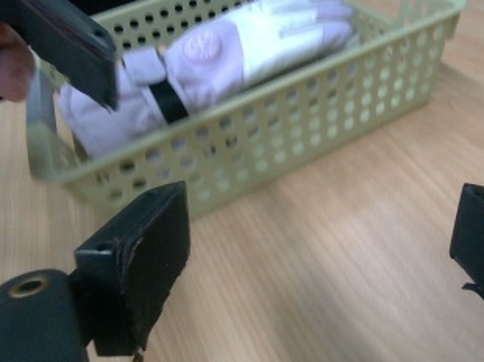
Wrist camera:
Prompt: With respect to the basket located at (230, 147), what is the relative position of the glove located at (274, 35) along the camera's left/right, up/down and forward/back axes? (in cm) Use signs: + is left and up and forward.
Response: [-2.5, +9.3, +5.2]

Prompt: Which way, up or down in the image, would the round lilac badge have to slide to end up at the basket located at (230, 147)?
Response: down

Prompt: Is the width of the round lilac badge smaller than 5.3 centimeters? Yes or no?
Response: yes

